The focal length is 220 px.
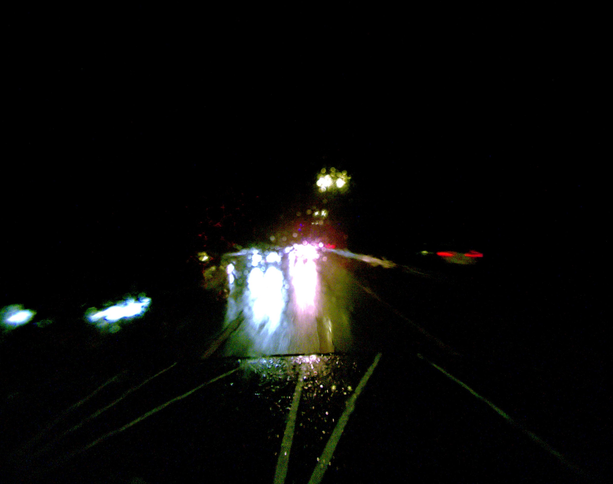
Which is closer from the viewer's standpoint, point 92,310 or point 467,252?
point 92,310

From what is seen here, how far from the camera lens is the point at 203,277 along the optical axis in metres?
5.28

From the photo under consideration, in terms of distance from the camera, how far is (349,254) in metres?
20.0

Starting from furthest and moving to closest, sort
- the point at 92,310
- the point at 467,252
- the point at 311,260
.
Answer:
1. the point at 311,260
2. the point at 467,252
3. the point at 92,310

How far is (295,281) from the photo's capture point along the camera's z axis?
998 centimetres

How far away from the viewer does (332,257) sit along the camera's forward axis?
82.2 feet

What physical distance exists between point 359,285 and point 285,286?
297cm

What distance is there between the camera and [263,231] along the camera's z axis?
50289 mm

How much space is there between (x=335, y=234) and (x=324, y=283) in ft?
71.9

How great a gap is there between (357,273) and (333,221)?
772 inches

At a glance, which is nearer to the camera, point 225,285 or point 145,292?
point 145,292

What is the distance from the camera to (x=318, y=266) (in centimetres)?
1621

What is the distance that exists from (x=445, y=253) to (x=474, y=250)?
1.37m

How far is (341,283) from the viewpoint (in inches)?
354

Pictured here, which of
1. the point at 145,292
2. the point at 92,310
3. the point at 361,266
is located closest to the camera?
the point at 92,310

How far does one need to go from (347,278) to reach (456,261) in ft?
15.7

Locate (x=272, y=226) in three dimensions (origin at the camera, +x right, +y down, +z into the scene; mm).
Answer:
(-8415, -3906, 53382)

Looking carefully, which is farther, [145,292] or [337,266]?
[337,266]

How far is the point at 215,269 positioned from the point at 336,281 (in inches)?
205

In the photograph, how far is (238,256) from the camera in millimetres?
31047

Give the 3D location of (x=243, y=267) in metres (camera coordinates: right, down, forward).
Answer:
(-4.81, 1.95, 16.56)

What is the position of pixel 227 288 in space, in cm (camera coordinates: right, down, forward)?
(-237, 141, 652)

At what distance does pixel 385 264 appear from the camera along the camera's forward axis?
31.0 ft
